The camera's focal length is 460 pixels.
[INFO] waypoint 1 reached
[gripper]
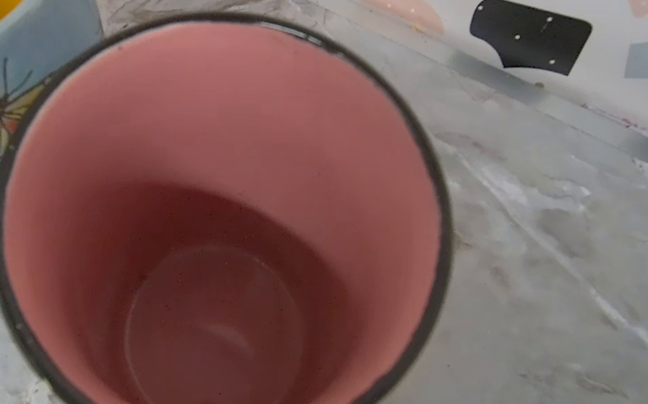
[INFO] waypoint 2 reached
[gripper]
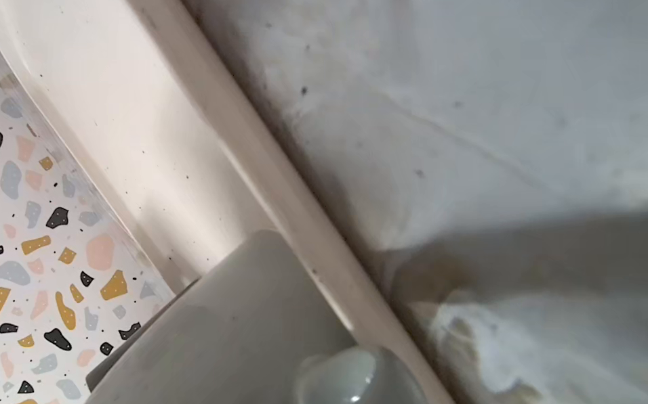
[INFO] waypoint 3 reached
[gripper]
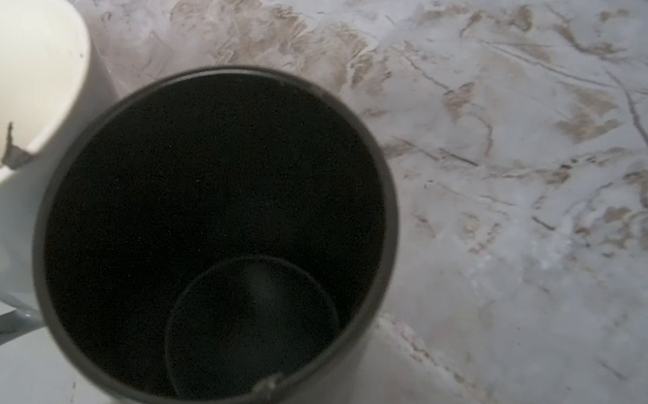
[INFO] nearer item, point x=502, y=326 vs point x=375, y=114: point x=502, y=326
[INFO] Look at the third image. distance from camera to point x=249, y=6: 28.6 cm
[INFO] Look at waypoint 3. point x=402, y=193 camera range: 21.5 cm
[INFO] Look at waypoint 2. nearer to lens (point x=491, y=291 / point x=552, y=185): point x=552, y=185
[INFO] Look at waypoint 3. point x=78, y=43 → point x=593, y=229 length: 19.6 cm
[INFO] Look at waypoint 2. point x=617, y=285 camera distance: 7.6 cm
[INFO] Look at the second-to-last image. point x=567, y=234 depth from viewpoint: 7.6 cm
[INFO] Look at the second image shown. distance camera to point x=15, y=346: 66.0 cm
